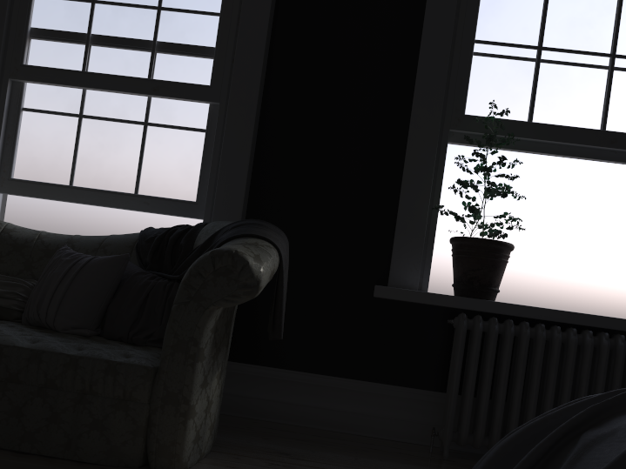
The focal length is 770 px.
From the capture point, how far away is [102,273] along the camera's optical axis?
12.5ft

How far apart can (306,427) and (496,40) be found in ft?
8.54

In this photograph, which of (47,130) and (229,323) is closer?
(229,323)

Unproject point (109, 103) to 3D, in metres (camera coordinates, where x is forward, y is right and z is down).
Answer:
(4.96, -1.29, -0.83)

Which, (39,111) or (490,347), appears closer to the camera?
(490,347)

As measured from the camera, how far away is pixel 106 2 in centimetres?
495

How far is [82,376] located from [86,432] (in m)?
0.23

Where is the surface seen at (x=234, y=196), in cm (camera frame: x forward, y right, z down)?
(472, -48, -23)

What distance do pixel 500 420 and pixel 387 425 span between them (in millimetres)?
711

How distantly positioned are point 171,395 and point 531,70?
117 inches

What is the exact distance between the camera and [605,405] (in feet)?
6.43

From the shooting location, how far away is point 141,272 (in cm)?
389

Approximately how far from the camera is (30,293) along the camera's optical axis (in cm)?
394

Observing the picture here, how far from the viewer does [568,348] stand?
168 inches

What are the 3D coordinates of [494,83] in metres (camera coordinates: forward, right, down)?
(4.71, 1.09, -0.90)

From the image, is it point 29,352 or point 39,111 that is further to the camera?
point 39,111

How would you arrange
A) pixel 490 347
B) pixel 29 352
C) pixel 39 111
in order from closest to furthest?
pixel 29 352
pixel 490 347
pixel 39 111

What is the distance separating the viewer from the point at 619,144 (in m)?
4.59

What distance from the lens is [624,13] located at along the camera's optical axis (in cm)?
468

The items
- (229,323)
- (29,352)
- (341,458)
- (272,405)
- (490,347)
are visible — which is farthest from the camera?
(272,405)

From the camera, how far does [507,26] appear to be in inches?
186

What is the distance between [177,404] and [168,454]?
0.21 metres

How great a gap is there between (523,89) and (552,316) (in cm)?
138
